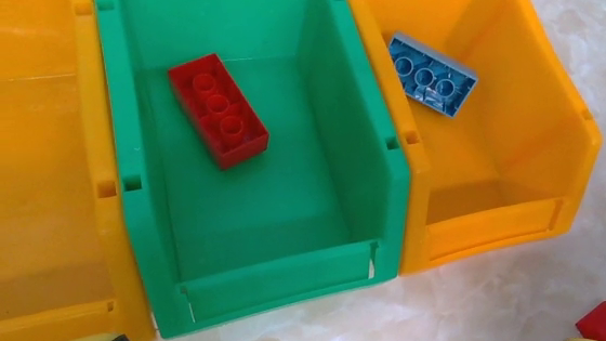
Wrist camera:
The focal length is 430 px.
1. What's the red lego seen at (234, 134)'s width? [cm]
Around 3.3 cm.
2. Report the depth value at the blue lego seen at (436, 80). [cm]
Around 29.0 cm.
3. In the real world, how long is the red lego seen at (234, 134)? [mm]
Around 66 mm.
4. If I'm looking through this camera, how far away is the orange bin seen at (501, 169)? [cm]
Around 29.9 cm.
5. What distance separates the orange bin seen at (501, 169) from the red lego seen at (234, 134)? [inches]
Around 7.2 in.
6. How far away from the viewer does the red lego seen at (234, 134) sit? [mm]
Around 239 mm.
